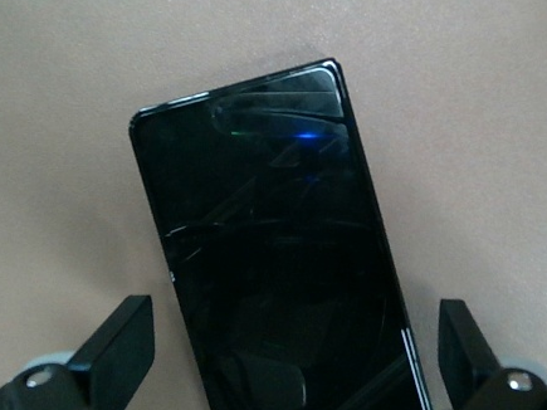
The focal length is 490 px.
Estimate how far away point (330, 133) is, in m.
0.154
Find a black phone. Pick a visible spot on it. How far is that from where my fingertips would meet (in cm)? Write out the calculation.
Where the fingertips would meet: pixel (300, 311), depth ≈ 16.4 cm
Black phone: pixel (255, 170), depth ≈ 15.4 cm
Ahead = object depth − fingertip depth = 15.4 − 16.4 = -1.0 cm
Right of the fingertips ≈ -1.3 cm
Down from the fingertips ≈ -4.8 cm
Distance = √(ahead² + right² + down²) = √((-1.0)² + (-1.3)² + (-4.8)²) = 5.1 cm
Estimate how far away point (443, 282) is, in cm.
17.5
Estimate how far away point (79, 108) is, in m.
0.164
